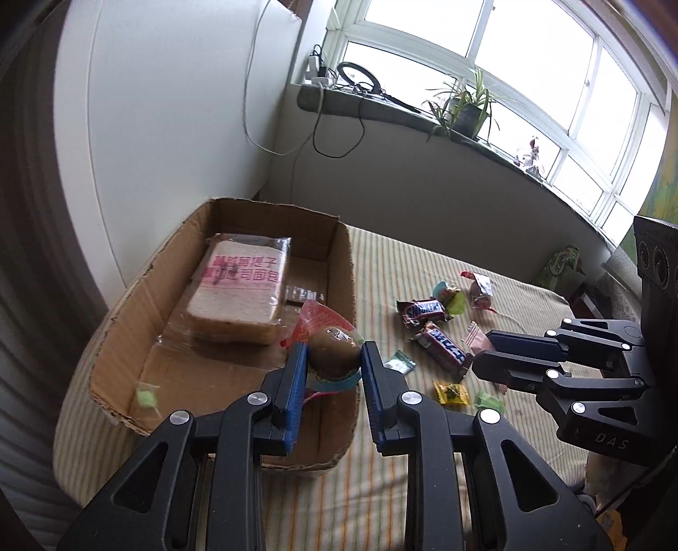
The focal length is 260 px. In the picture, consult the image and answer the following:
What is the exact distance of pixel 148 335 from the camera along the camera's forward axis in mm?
177

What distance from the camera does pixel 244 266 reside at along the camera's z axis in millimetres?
235

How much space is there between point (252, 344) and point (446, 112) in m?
0.720

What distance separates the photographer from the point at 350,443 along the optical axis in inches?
4.92

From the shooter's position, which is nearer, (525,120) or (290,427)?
(290,427)

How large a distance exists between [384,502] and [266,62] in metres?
0.701

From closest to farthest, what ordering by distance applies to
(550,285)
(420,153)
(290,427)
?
(290,427)
(420,153)
(550,285)

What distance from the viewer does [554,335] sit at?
11.9 cm

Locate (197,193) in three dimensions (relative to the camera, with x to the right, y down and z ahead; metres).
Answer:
(-0.220, -0.141, 0.361)

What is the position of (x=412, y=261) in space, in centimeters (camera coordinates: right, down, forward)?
(12.2, -3.1, 39.0)

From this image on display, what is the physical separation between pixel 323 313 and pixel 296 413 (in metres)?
0.059

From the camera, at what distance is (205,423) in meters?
0.068

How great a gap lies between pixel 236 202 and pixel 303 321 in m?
0.217

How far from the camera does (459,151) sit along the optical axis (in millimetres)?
634

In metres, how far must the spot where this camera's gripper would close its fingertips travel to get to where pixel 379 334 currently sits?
0.153

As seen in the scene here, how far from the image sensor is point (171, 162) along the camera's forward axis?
26.2cm

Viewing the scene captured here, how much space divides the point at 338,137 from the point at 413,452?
74.9 centimetres

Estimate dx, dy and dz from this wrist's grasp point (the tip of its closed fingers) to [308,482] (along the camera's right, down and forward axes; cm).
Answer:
(-1.9, 11.2, 1.7)

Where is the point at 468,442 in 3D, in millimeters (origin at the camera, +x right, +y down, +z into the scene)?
(42, 51, 62)

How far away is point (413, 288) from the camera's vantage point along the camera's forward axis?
34.4 cm

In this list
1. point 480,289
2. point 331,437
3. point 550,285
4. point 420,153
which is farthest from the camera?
point 550,285

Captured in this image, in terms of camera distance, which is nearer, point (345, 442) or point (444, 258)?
point (345, 442)

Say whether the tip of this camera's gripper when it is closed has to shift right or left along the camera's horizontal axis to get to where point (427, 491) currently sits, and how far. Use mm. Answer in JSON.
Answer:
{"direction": "right", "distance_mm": 22}

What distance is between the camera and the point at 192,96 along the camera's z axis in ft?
0.780

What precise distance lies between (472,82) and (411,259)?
1.402 m

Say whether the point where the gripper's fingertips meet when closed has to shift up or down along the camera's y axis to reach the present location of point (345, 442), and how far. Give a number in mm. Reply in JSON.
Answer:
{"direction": "down", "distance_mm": 56}
